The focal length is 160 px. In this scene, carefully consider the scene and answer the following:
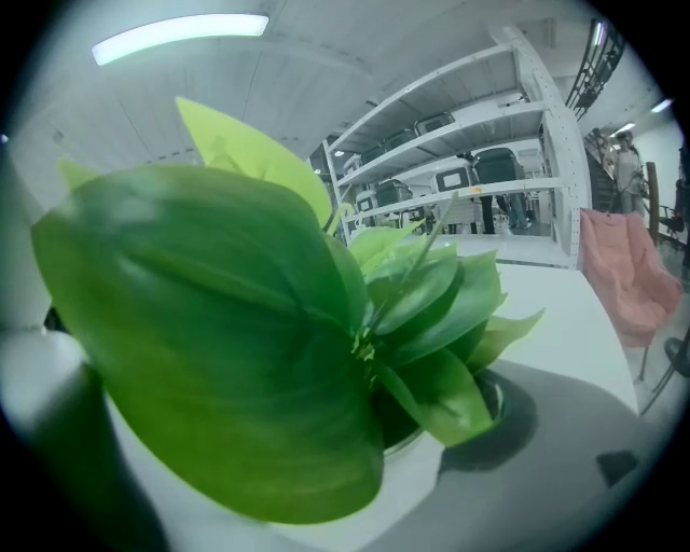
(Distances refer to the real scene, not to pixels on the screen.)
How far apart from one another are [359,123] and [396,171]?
66.1 cm

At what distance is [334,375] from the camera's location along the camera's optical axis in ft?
0.225

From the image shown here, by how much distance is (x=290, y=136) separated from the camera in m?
2.374

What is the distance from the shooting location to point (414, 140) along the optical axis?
87.5 centimetres

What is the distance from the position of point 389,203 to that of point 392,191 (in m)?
0.115

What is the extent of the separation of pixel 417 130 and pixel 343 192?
1171 millimetres

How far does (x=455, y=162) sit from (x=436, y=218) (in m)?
1.848

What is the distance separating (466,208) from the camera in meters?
2.057

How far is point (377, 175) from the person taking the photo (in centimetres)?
157.3

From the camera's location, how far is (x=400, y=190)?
4.358 ft

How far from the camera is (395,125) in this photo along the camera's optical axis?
1208 millimetres

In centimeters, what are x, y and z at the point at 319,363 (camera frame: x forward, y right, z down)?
(6.6, -1.1, 4.0)

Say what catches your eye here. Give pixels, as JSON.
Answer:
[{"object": "pale pot", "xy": [426, 466]}]

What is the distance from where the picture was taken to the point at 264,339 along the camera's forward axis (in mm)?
57

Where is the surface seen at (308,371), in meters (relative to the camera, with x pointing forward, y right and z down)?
(0.063, -0.015, 0.042)
